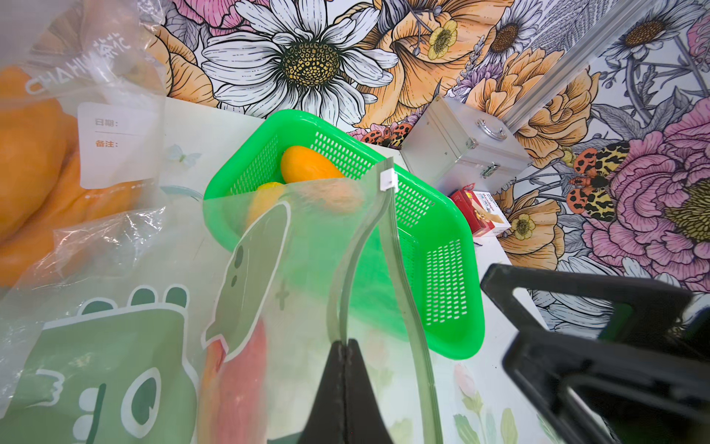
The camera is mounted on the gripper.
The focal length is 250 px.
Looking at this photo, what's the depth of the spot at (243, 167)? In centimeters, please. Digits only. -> 31.0
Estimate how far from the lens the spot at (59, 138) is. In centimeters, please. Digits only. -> 20.4
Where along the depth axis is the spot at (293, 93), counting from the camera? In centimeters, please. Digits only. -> 48.8
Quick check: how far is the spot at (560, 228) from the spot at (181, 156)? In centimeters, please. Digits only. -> 81.6
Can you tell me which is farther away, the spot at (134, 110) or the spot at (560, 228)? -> spot at (560, 228)
